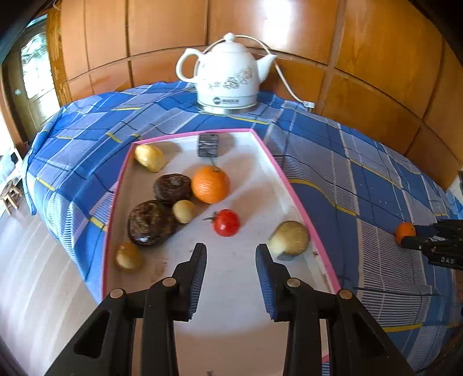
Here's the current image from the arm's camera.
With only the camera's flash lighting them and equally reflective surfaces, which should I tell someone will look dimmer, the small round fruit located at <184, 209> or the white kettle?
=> the white kettle
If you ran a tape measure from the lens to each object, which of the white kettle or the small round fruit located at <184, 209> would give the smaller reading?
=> the small round fruit
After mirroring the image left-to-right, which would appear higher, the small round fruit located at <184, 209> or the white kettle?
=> the white kettle
